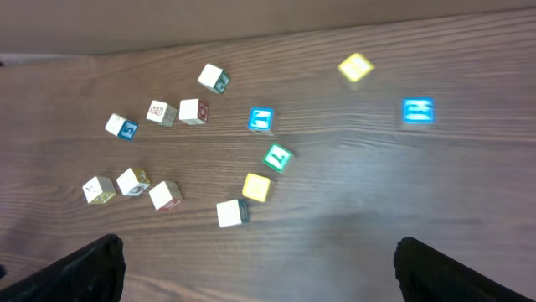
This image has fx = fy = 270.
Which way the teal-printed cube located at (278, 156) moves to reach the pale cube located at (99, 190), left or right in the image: left.
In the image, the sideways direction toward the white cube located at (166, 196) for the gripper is left.
